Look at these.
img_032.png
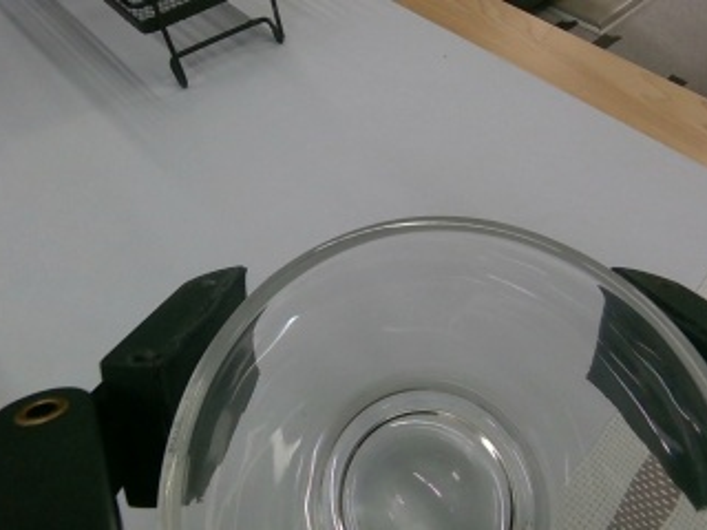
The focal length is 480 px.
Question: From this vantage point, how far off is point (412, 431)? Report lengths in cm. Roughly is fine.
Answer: 12 cm.

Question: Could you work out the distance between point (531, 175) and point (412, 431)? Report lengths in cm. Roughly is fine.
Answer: 15 cm.

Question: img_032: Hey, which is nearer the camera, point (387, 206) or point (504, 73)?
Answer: Point (387, 206).

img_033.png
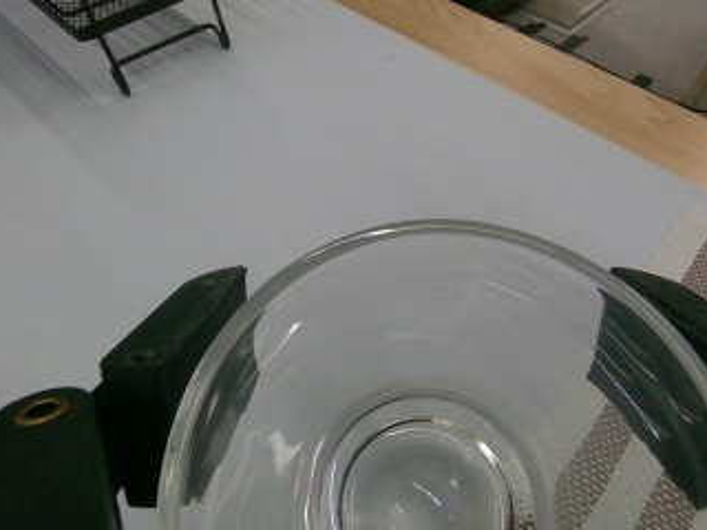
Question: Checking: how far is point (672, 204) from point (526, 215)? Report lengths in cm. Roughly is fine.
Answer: 7 cm.

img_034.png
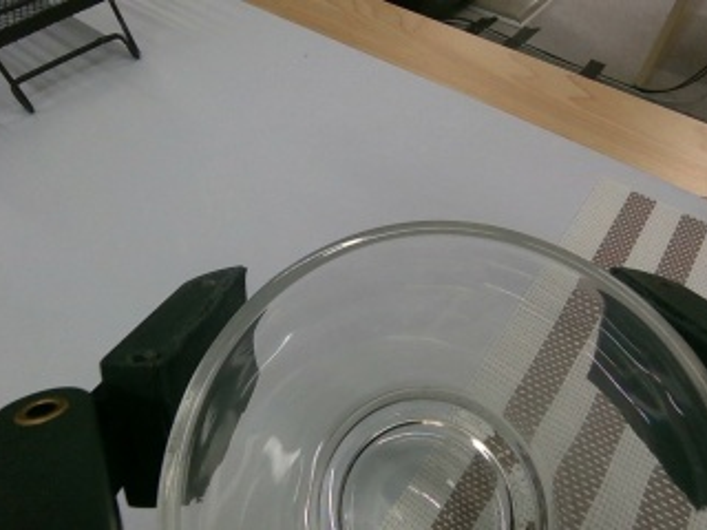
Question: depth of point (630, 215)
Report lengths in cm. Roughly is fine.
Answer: 20 cm.

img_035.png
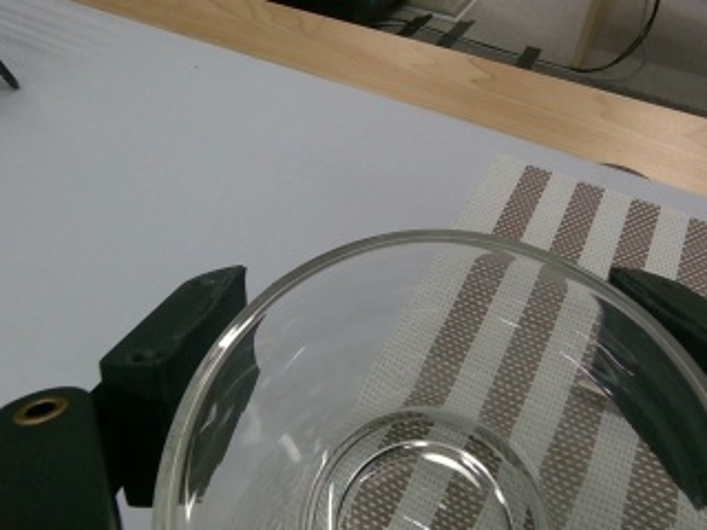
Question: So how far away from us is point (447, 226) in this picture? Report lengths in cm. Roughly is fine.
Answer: 19 cm.

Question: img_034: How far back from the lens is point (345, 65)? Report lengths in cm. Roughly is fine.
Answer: 27 cm.

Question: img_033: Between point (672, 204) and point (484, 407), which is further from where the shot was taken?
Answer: Point (672, 204).

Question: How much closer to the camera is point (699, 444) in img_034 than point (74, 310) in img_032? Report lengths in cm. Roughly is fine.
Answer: 12 cm.

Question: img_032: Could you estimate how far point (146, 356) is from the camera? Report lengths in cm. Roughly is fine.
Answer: 7 cm.

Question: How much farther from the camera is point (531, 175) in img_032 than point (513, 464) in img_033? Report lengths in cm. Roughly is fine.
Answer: 10 cm.

